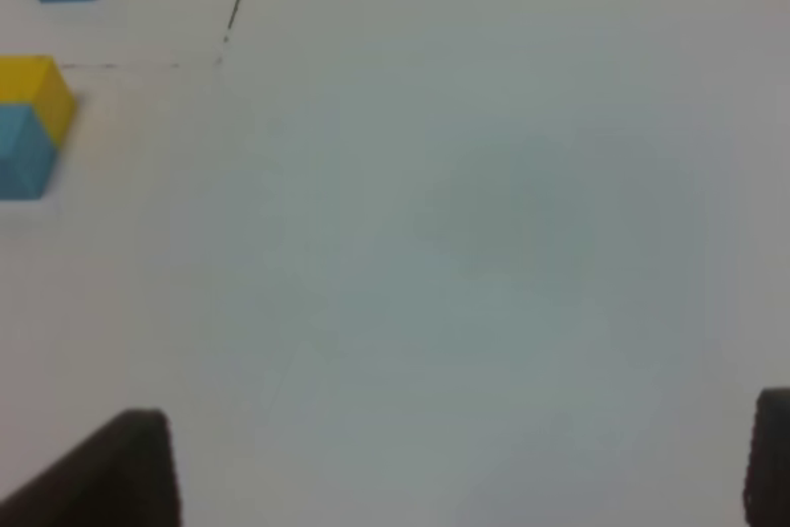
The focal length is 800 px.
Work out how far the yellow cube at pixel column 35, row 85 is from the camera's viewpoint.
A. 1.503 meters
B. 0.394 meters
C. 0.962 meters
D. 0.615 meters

B

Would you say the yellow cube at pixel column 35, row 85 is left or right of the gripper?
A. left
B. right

A

